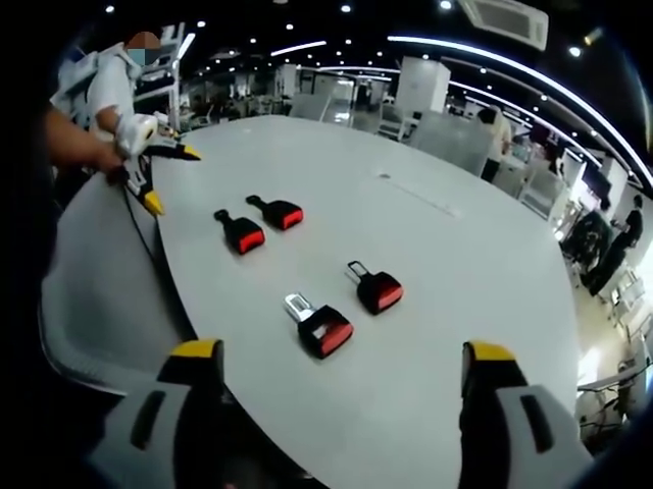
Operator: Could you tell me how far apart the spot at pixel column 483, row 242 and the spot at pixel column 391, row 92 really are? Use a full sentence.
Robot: The distance from the spot at pixel column 483, row 242 to the spot at pixel column 391, row 92 is 554.3 centimeters.
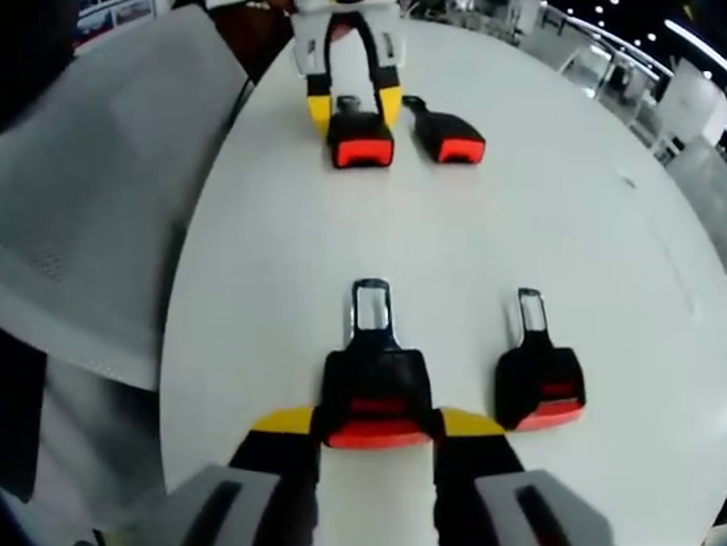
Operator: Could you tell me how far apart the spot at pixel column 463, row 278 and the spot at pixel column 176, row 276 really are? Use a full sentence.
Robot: The distance from the spot at pixel column 463, row 278 to the spot at pixel column 176, row 276 is 19.3 centimeters.
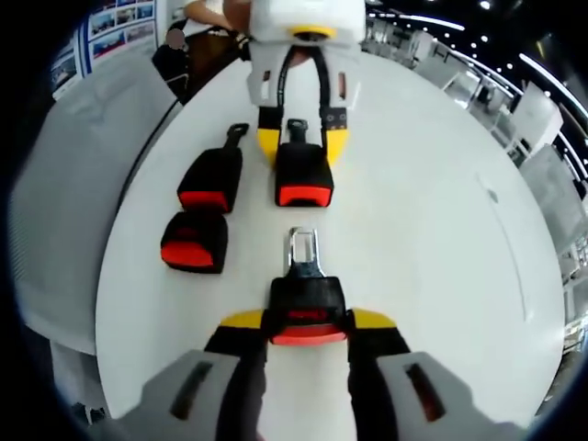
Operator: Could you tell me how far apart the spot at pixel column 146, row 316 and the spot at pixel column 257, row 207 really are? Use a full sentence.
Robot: The distance from the spot at pixel column 146, row 316 to the spot at pixel column 257, row 207 is 14.6 centimeters.
